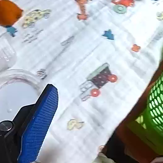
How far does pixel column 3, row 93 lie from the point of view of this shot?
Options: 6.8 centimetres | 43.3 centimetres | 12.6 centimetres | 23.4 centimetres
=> 23.4 centimetres
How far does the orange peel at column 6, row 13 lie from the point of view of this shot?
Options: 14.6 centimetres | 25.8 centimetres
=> 25.8 centimetres
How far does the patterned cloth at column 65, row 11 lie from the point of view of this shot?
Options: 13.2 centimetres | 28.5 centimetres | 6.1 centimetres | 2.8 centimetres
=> 28.5 centimetres
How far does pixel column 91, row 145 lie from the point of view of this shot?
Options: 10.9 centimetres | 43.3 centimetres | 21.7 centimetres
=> 21.7 centimetres
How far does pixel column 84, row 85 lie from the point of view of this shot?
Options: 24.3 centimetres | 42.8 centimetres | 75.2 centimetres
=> 24.3 centimetres
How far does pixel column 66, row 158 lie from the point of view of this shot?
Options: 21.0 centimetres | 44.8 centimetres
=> 21.0 centimetres
